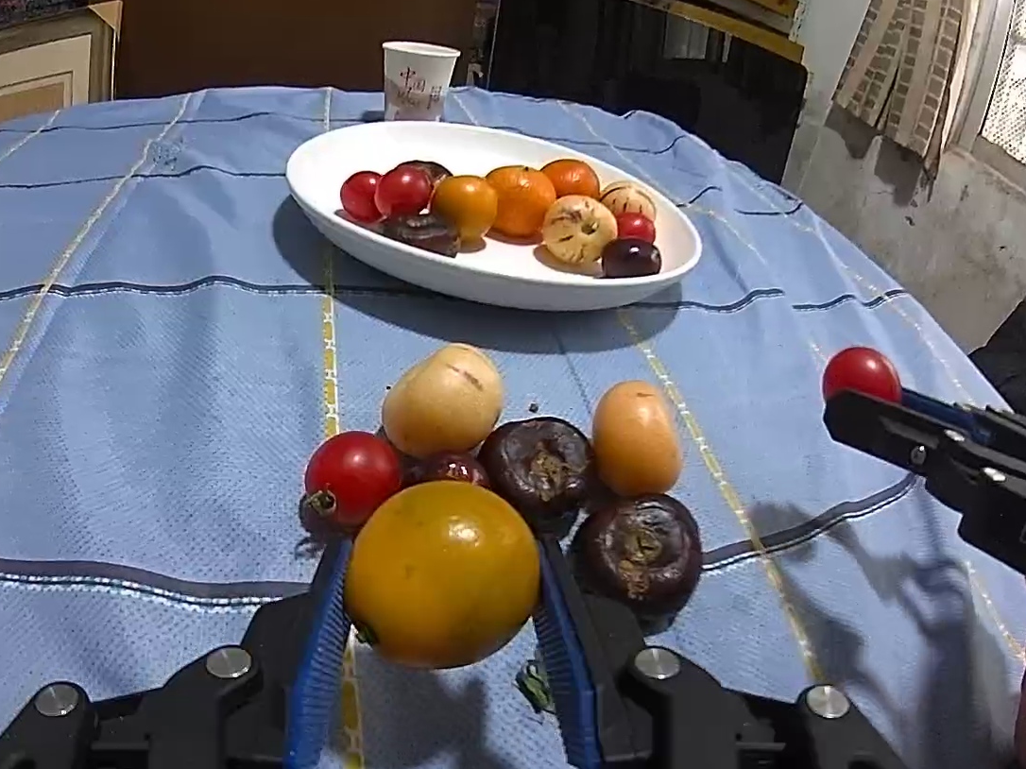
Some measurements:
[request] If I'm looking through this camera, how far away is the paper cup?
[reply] 461 mm
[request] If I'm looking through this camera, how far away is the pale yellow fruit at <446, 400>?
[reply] 182 mm
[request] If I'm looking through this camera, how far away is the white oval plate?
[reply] 241 mm
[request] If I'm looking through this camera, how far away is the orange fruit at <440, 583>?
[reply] 98 mm
